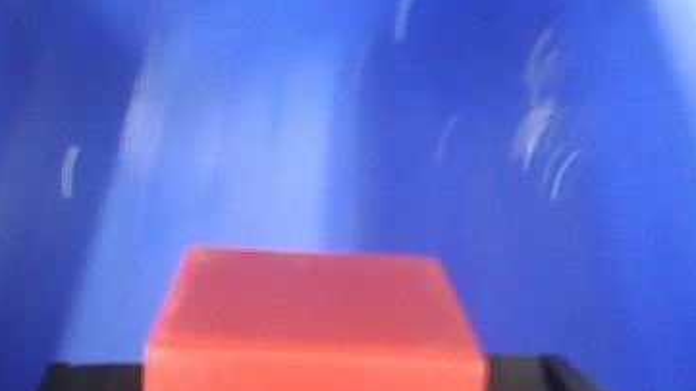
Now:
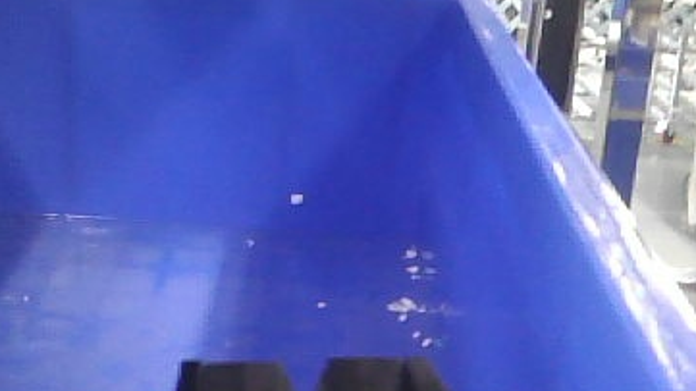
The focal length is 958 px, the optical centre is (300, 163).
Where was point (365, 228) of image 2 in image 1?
[484, 32]
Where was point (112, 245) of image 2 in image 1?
[218, 89]
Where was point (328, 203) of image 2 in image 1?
[441, 11]
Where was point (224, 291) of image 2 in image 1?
[342, 136]
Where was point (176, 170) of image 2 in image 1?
out of view
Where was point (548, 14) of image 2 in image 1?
out of view
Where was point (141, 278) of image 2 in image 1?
[254, 129]
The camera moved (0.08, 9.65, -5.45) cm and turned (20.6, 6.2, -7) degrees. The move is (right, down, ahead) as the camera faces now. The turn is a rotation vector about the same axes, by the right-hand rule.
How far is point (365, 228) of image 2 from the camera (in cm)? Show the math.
In image 1: (484, 32)
Lens distortion: small
Without the rotation = (484, 32) rotated by (-20.6, -6.2, 7) degrees = (373, 397)
Parallax in y = 397 − 228 = 169 px
Pixels from centre = 397 − 163 = 234 px
Depth = (focal length × move down − pixels from centre × move ahead) ÷ parallax = (958 × 9.65 − 234 × (-5.45)) ÷ 169 = (9244.7 − (-1275.3)) ÷ 169 = 10520 ÷ 169 = 62.2 cm
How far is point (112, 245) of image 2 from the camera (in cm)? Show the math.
In image 1: (218, 89)
Lens distortion: small
Without the rotation = (218, 89) rotated by (-20.6, -6.2, 7) degrees = (95, 425)
Parallax in y = 425 − 245 = 180 px
Pixels from centre = 425 − 163 = 262 px
Depth = (focal length × move down − pixels from centre × move ahead) ÷ parallax = (958 × 9.65 − 262 × (-5.45)) ÷ 180 = (9244.7 − (-1427.9)) ÷ 180 = 10672.6 ÷ 180 = 59.3 cm
